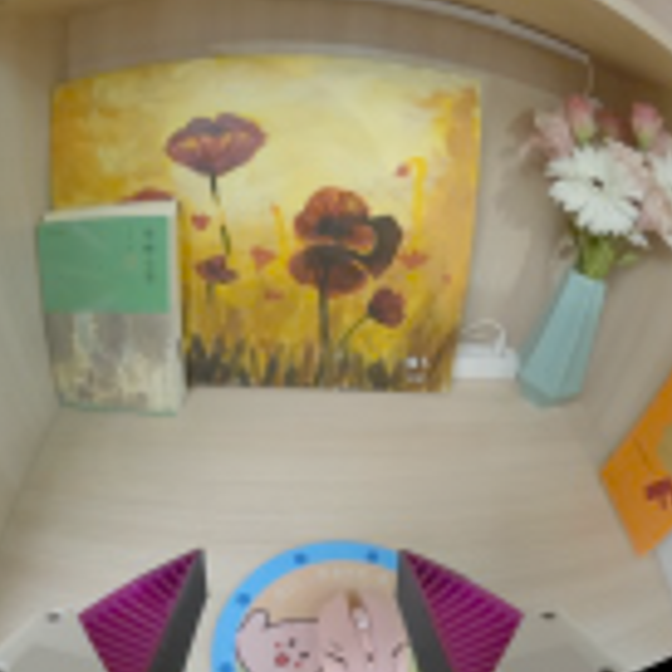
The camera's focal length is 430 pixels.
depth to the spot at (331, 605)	30 centimeters.
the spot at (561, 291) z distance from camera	48 centimeters.
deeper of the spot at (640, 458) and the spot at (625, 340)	The spot at (625, 340).
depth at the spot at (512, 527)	39 centimeters.
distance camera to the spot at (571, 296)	47 centimeters.
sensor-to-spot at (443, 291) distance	50 centimeters.
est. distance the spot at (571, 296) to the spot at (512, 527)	28 centimeters.
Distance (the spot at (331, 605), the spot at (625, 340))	49 centimeters.
